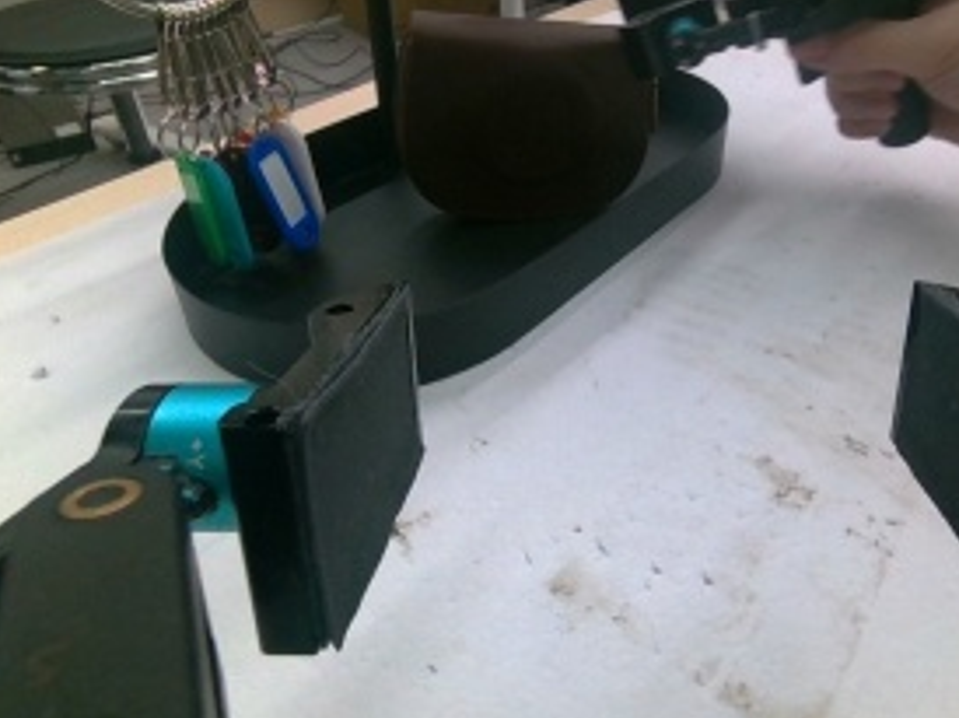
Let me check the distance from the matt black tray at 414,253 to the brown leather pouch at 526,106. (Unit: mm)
80 mm
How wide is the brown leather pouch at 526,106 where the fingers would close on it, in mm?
104 mm
